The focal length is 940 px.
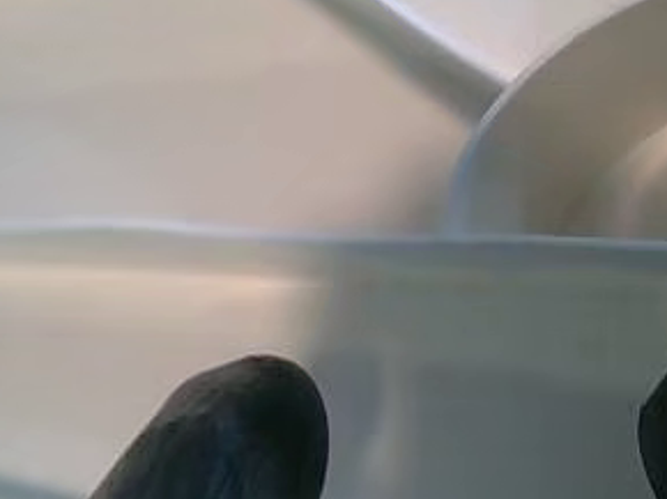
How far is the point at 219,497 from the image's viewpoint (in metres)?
0.073

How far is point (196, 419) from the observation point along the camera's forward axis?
0.265ft

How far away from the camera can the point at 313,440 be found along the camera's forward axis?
0.302 ft

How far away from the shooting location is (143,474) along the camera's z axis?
0.237 feet
